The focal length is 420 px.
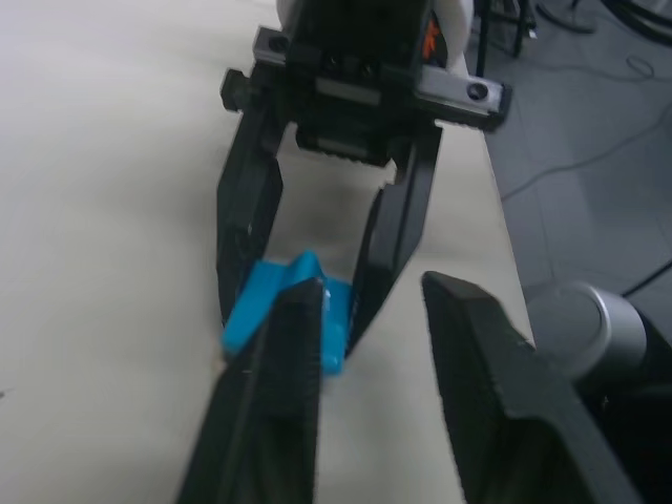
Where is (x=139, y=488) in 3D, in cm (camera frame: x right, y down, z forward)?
(-4.9, 5.9, 10.0)

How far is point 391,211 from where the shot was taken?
119 millimetres

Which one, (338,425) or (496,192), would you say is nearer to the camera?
(338,425)

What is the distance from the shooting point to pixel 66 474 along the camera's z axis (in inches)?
3.92

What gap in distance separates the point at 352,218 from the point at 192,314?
0.072 m

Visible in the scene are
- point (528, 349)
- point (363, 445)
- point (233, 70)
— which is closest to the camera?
point (528, 349)

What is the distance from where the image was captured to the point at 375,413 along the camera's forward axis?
0.376ft

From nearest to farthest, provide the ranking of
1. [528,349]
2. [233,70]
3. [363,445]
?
1. [528,349]
2. [363,445]
3. [233,70]

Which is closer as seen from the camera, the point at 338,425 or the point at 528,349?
the point at 528,349

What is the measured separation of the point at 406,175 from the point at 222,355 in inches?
3.02

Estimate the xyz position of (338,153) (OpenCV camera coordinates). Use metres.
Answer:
(0.001, -0.036, 0.151)

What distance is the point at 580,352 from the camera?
29.7 centimetres

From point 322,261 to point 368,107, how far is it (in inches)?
2.20

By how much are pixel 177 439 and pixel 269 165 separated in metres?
0.082

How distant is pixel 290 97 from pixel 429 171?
50mm

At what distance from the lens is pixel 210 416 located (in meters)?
0.060

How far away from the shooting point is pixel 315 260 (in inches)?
4.85

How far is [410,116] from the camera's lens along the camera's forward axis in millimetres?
125

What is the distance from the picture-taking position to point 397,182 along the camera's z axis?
0.126m

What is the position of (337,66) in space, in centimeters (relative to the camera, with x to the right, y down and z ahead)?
(0.1, -5.3, 11.7)

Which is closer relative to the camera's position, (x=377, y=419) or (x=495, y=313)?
(x=495, y=313)

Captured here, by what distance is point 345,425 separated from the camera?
4.42 inches
